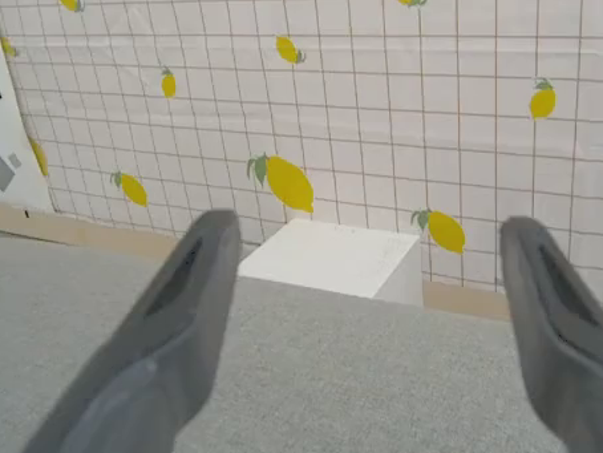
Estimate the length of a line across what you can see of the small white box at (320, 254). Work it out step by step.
True size ≈ 24.0 cm
Edge pixels: (258, 246), (421, 269)
Apparent size = √((421 − 258)² + (269 − 246)²) = 165 px
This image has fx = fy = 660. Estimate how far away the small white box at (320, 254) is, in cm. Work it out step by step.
Depth = focal length × true size ÷ apparent size = 660 × 24.0 ÷ 165 = 96.0 cm
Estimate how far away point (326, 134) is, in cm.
95.8
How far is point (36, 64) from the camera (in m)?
1.17
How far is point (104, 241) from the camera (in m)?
1.27
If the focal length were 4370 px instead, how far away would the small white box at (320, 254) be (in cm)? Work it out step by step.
Depth = focal length × true size ÷ apparent size = 4370 × 24.0 ÷ 165 = 635.6 cm
